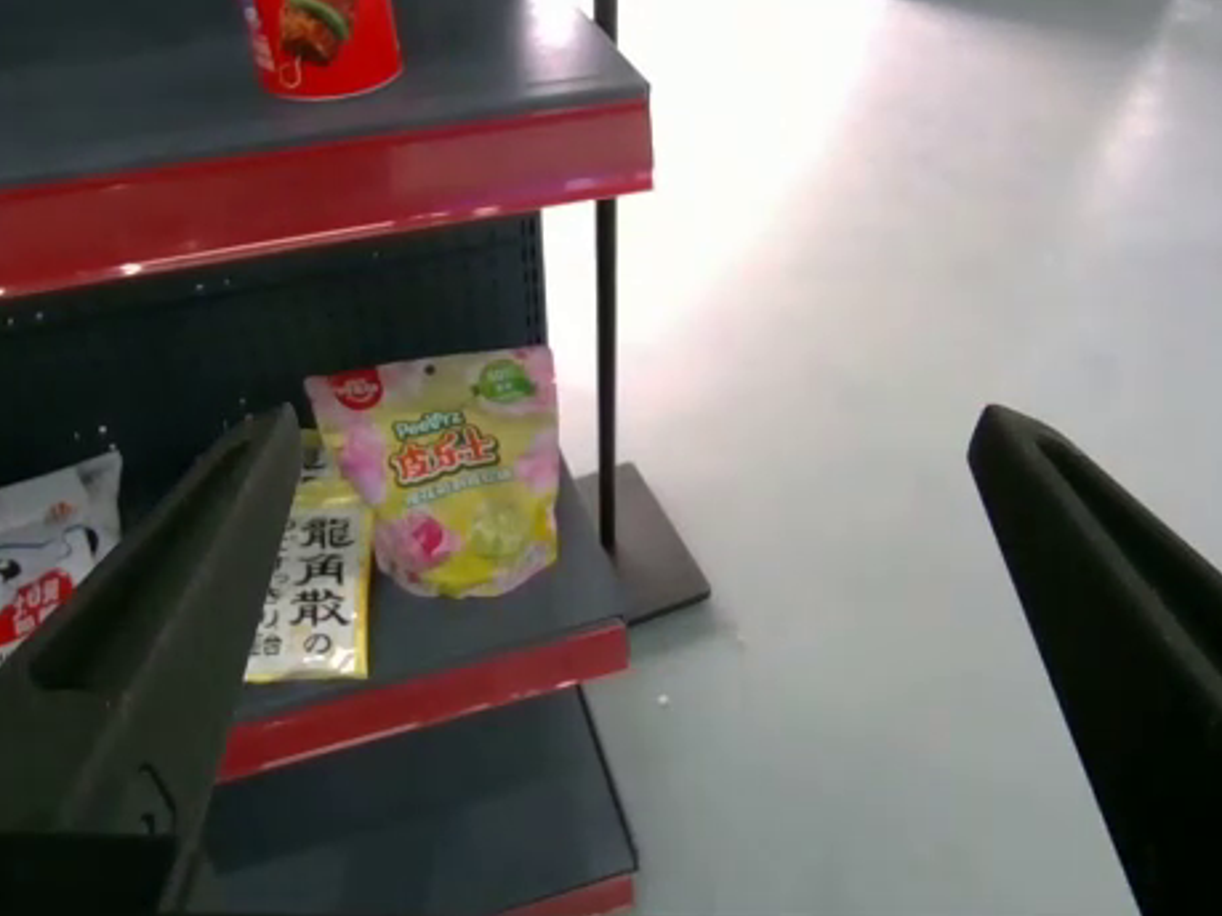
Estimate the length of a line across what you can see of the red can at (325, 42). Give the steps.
Physical size: about 6.2 cm
Opposite edges: (251, 42), (398, 42)
Size in the image = 398 - 251 = 147 px
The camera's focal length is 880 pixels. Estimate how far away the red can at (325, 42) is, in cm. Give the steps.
Depth = focal length * physical size / size in the image = 880 * 6.2 / 147 = 37.1 cm
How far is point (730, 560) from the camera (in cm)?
139.4
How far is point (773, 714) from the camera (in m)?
1.20
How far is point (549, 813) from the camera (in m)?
1.00
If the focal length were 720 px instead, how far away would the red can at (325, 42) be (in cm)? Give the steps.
Depth = focal length * physical size / size in the image = 720 * 6.2 / 147 = 30.4 cm
